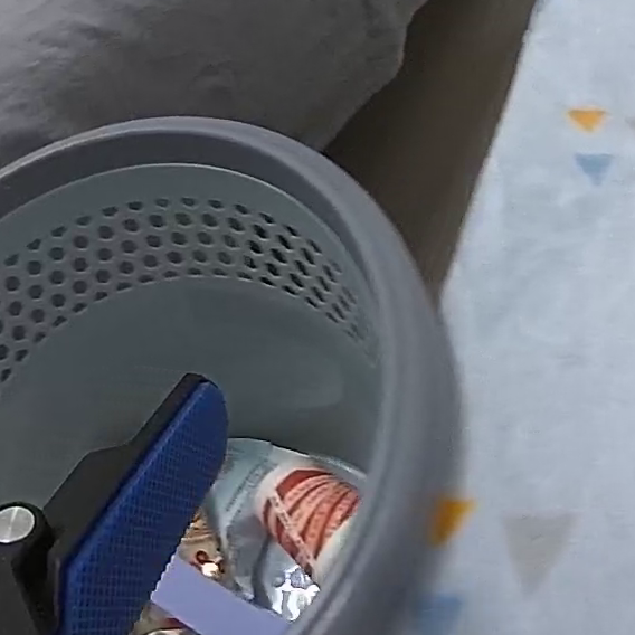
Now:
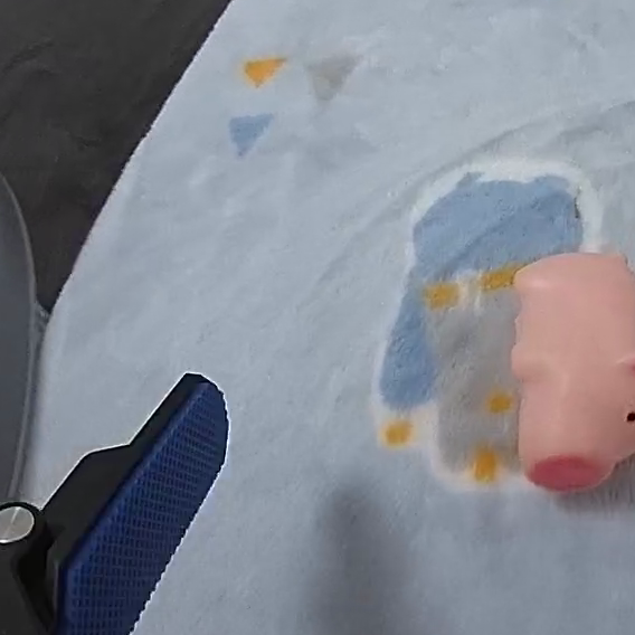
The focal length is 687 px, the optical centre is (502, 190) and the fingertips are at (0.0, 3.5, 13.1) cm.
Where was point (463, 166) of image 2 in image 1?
out of view
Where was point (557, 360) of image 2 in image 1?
out of view
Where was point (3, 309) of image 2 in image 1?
[423, 293]
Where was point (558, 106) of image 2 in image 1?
out of view
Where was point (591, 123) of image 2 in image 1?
out of view
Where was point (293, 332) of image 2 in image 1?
out of view
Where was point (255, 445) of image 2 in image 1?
out of view
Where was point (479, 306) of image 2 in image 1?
out of view
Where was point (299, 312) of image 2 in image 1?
out of view
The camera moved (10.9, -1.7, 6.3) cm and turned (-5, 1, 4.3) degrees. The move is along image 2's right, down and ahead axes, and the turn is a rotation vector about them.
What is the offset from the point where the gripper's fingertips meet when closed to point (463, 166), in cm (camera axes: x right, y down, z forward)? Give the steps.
Same point in image 1: out of view, so can't triangulate
Estimated depth ≈ 18.9 cm
Right of the camera = (x - centre x) × depth / focal length = (463 - 502) × 18.9 / 687 = -1.1 cm
Down from the camera = (y - centre y) × depth / focal length = (166 - 190) × 18.9 / 687 = -0.7 cm
From the fingertips = (right, down, depth) - fingertips = (-1.1, -0.7, 18.9) - (0.0, 3.5, 13.1) = (-1.1, -4.2, 5.8) cm
Would closing now pinch that exact spot? no
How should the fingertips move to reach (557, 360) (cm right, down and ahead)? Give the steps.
Same point in image 1: out of view, so can't triangulate
Estimated depth ≈ 12.0 cm
Right of the camera = (x - centre x) × depth / focal length = (557 - 502) × 12.0 / 687 = 1.0 cm
Down from the camera = (y - centre y) × depth / focal length = (360 - 190) × 12.0 / 687 = 3.0 cm
From the fingertips = (right, down, depth) - fingertips = (1.0, 3.0, 12.0) - (0.0, 3.5, 13.1) = (1.0, -0.5, -1.1) cm
Would closing now pinch that exact spot? yes
